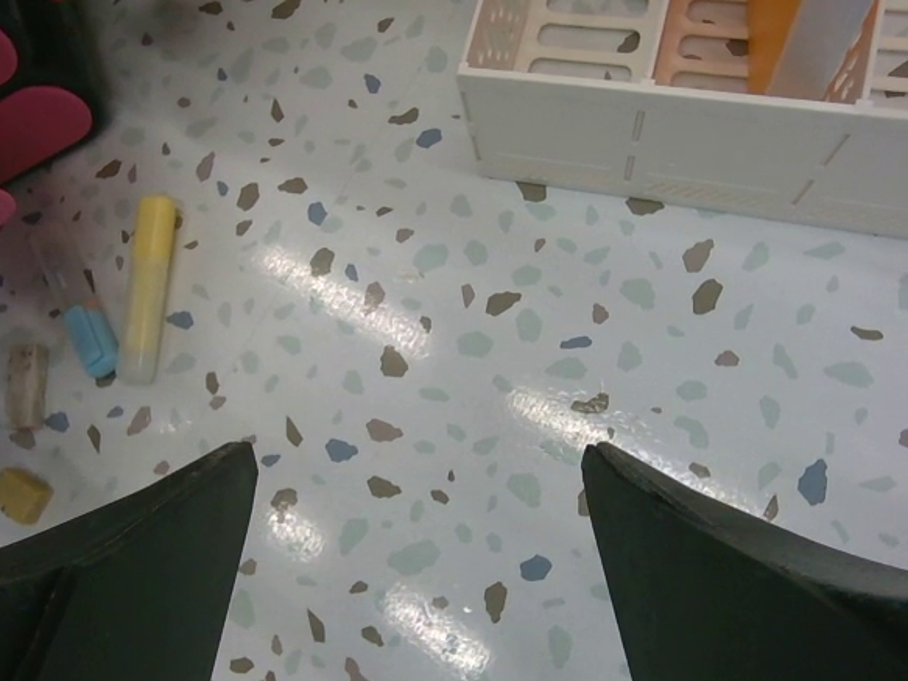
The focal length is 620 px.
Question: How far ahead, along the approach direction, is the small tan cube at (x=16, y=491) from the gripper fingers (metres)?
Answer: Around 0.102 metres.

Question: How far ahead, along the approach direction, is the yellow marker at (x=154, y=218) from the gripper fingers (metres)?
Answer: Around 0.238 metres.

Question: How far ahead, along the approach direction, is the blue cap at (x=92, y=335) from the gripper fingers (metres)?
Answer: Around 0.179 metres.

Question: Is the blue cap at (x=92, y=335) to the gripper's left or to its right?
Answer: Left.

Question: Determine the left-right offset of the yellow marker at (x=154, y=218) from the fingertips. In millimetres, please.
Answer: 164 millimetres left.

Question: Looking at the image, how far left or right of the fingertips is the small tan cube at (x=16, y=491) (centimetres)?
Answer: 24.4 centimetres left.

